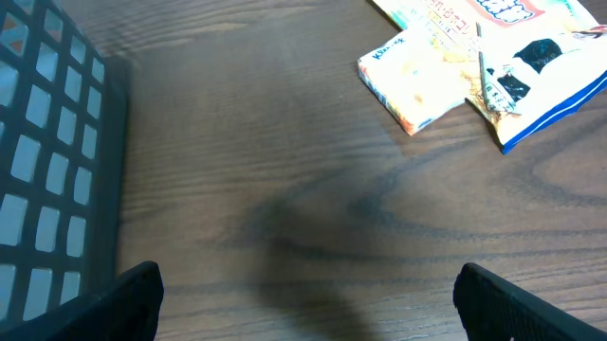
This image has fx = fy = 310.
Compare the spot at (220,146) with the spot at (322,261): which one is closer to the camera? Between the spot at (220,146) and the spot at (322,261), the one that comes first in depth is the spot at (322,261).
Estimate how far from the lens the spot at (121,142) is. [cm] The estimated depth of the spot at (121,142) from the camera is 28.3 centimeters.
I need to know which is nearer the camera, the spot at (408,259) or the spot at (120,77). Between the spot at (408,259) and the spot at (120,77), the one that comes first in depth is the spot at (408,259).
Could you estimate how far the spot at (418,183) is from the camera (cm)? In this image, the depth of the spot at (418,183) is roughly 23.1 centimeters.
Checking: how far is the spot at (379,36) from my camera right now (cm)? The camera is separated from the spot at (379,36) by 28.4 centimeters.
